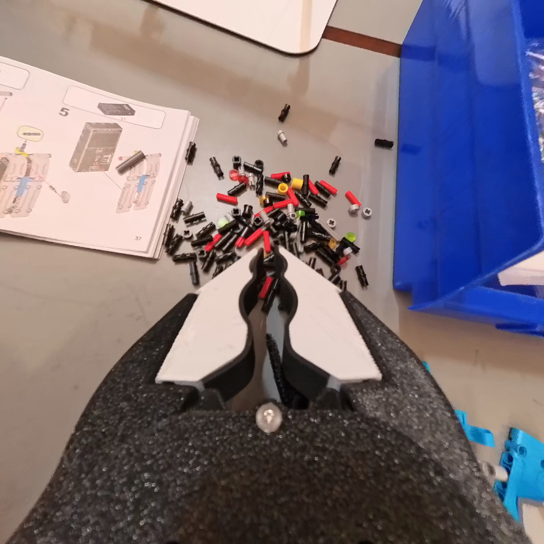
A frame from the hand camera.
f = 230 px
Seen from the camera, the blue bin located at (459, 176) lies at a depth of 122 millimetres.
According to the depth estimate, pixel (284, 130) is 200 millimetres from the camera.
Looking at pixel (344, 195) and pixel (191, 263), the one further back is pixel (344, 195).
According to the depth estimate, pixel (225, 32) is 219 millimetres from the camera.
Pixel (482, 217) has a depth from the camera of 102 millimetres.
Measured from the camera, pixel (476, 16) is 129 millimetres away.
